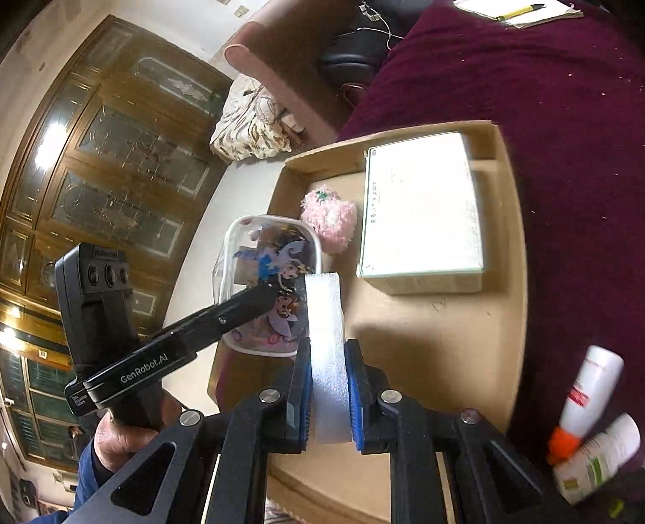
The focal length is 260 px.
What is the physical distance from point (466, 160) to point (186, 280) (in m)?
2.778

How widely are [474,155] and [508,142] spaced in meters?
0.035

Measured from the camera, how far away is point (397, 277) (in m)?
0.130

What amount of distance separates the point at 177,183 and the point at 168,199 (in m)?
0.208

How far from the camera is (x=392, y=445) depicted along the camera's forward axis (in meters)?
0.060

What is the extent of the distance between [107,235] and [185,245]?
0.957 meters

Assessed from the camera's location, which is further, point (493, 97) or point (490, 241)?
point (493, 97)

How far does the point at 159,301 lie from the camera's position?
2631 mm

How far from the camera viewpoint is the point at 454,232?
0.378ft

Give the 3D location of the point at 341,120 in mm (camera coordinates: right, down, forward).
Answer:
(101, -768, 1258)

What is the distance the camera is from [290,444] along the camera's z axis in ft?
0.204

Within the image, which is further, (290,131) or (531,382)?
(290,131)

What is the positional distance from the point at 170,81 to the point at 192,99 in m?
0.375

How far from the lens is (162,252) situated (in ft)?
8.288

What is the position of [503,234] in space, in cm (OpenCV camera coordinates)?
(11.4, -1.9, 13.6)

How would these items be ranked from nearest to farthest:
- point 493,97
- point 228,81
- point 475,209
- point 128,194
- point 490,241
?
point 475,209 < point 490,241 < point 493,97 < point 128,194 < point 228,81

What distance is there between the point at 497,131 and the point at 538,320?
0.118 metres

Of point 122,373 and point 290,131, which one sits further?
point 290,131

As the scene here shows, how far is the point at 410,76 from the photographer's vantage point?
0.759 ft

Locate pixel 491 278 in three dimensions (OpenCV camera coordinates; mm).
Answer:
(102, 9, 133)

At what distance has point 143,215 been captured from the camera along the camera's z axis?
2.286 meters

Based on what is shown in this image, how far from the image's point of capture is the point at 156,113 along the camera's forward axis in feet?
6.618

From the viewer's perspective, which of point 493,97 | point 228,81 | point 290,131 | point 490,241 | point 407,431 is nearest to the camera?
point 407,431
